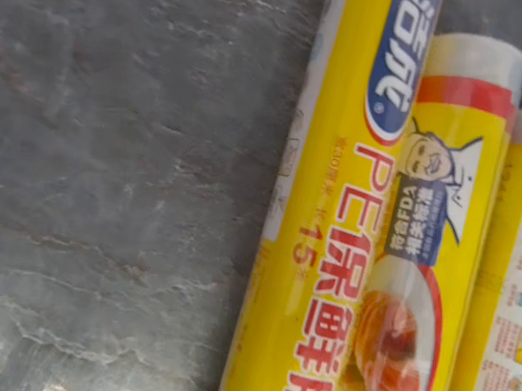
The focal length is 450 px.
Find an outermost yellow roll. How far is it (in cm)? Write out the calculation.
Pixel: (332, 226)
Endpoints: (259, 246), (370, 276)
Size in the image = √((370 - 259)² + (276 - 246)²) = 115 px
Physical size ≈ 3.7 cm
Depth = focal length × physical size / size in the image = 450 × 3.7 / 115 = 14.5 cm
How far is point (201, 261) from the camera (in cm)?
17.0
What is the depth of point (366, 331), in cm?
15.5
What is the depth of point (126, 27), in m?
0.161
